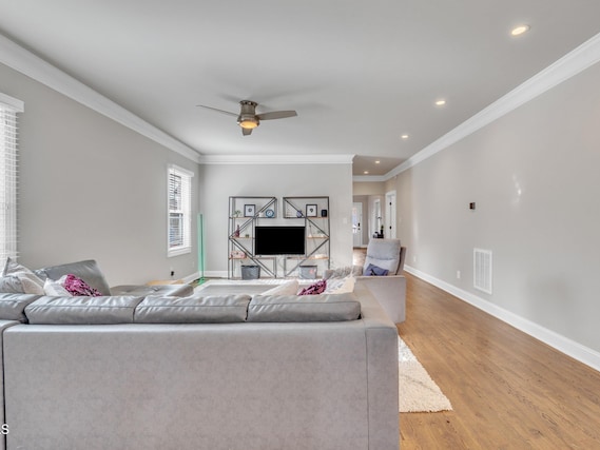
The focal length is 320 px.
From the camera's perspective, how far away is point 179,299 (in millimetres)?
1699

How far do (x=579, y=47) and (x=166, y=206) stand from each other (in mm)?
5630

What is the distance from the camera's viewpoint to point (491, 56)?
2.76 metres

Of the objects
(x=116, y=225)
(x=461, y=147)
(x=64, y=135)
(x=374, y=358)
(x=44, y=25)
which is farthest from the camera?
(x=461, y=147)

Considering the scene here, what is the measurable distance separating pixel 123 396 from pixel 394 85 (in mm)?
3494

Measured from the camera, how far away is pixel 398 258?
3.91 m

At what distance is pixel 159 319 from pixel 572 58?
385 centimetres

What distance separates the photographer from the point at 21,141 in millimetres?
2850

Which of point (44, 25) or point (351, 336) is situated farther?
point (44, 25)

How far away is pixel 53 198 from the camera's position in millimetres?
3171

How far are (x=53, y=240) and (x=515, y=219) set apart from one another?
495 centimetres

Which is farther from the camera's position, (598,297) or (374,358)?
(598,297)

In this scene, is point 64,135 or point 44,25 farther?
point 64,135

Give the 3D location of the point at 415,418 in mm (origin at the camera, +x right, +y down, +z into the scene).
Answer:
(737, 1228, 1982)

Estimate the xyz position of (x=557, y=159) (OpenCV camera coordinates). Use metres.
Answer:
(2.52, -0.64, 3.01)

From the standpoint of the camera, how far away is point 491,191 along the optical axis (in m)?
4.12

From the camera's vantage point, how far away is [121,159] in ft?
14.1

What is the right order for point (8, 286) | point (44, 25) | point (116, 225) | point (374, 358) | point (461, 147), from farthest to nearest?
point (461, 147)
point (116, 225)
point (44, 25)
point (8, 286)
point (374, 358)

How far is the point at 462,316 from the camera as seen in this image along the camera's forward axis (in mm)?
4041

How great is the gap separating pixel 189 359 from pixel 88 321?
56cm

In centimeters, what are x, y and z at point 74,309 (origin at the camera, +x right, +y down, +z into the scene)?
(-113, 42, 163)

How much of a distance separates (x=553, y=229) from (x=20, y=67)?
5108 mm

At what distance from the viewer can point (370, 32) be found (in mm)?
2435
